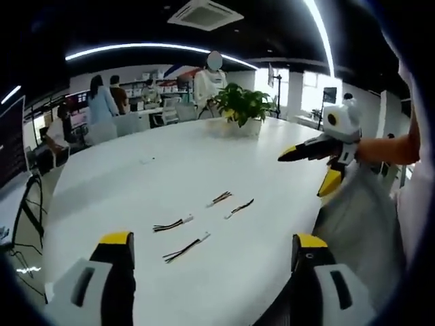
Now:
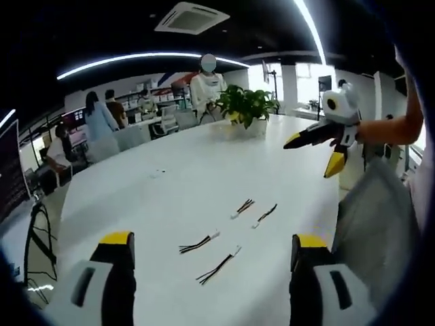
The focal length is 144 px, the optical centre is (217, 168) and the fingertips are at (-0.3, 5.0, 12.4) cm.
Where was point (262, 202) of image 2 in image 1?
[239, 196]
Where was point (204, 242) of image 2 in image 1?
[176, 225]
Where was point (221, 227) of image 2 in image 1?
[195, 213]
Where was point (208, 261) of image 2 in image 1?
[176, 243]
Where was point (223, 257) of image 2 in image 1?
[191, 241]
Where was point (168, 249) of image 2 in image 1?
[143, 227]
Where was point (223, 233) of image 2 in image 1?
[196, 219]
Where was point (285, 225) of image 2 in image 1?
[260, 221]
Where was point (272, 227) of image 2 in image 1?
[245, 221]
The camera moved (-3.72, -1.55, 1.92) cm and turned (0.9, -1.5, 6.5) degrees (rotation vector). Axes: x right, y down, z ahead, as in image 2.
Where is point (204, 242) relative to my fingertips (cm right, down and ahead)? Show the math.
Match in image 1: (176, 225)
Lens distortion: too large to triangulate
Estimated depth ≈ 25.7 cm
Right of the camera ≈ -2.5 cm
Down from the camera ≈ 14.8 cm
From the fingertips = (right, down, depth) − fingertips = (-2.5, 14.8, 25.7) − (-0.3, 5.0, 12.4) = (-2.2, 9.8, 13.3) cm
Would closing now pinch that exact spot? no
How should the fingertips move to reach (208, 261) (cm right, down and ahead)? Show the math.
Match in image 1: (176, 243)
Lens distortion: too large to triangulate
Estimated depth ≈ 21.8 cm
Right of the camera ≈ -1.6 cm
Down from the camera ≈ 16.8 cm
From the fingertips = (right, down, depth) − fingertips = (-1.6, 16.8, 21.8) − (-0.3, 5.0, 12.4) = (-1.3, 11.8, 9.4) cm
Would closing now pinch that exact spot? no
